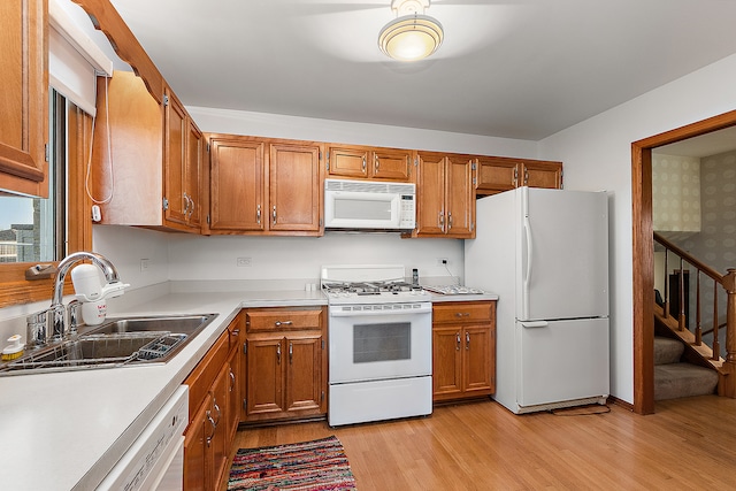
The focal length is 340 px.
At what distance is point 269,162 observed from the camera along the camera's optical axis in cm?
273

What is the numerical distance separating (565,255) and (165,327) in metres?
2.79

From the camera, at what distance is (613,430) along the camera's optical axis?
242 centimetres

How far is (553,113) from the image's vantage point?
9.93 feet

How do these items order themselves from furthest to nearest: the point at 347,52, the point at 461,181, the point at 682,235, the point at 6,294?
1. the point at 682,235
2. the point at 461,181
3. the point at 347,52
4. the point at 6,294

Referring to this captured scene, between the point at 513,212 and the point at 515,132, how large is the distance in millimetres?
1293

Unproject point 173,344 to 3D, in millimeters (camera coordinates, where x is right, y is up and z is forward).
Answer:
(-791, -401, 1391)

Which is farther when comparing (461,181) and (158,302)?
(461,181)

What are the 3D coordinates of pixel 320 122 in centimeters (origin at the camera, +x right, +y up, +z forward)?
(-45, 115, 321)

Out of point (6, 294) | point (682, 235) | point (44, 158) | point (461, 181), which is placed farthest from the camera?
point (682, 235)

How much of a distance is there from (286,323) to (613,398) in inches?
109

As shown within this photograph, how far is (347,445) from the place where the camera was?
2.24m

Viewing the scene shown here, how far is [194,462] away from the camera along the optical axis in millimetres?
1232

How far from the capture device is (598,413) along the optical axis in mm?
2678

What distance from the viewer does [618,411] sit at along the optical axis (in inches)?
107

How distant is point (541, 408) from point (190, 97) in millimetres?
3721

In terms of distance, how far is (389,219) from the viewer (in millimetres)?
2914

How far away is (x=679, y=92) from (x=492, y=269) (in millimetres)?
1812

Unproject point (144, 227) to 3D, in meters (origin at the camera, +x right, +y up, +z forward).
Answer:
(-1.28, 0.11, 1.96)

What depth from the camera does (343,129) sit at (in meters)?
3.28

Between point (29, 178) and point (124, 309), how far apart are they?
139cm

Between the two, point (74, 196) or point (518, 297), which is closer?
point (74, 196)

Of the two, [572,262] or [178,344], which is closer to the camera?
[178,344]
